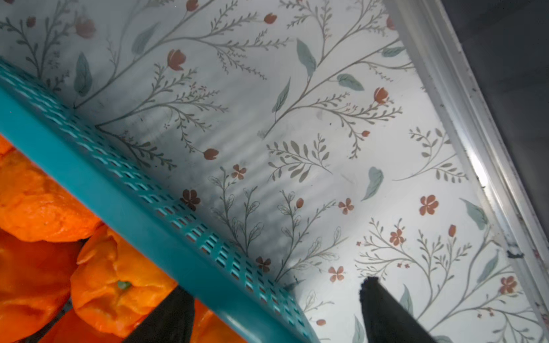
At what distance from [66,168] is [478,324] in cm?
30.4

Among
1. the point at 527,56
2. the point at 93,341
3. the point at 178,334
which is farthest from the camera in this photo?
the point at 527,56

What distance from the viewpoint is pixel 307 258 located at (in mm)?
190

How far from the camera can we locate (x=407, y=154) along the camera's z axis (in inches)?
7.10

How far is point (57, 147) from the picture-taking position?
0.09m

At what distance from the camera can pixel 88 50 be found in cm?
18.0

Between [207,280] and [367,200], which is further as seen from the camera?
[367,200]

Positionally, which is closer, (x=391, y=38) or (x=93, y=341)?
(x=93, y=341)

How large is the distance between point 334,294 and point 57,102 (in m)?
0.26

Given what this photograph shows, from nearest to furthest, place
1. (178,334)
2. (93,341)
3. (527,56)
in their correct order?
(178,334), (93,341), (527,56)

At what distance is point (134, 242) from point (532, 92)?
29.8 centimetres

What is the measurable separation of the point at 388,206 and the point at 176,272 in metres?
0.17

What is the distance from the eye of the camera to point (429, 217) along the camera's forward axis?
184 millimetres

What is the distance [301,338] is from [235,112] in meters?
0.15

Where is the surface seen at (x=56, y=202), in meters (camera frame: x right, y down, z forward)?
(-0.123, 0.016, 0.130)

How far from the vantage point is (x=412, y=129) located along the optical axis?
0.18m

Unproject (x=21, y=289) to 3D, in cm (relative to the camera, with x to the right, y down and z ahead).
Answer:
(-15.0, 6.6, 13.9)

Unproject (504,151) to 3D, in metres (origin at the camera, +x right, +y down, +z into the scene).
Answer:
(0.232, -0.019, 0.216)

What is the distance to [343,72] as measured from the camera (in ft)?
0.58

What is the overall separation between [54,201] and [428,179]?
25.8 cm

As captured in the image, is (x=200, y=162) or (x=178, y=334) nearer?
(x=178, y=334)

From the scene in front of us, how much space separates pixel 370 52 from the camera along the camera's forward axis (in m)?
0.17

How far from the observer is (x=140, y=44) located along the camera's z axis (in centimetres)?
17.9
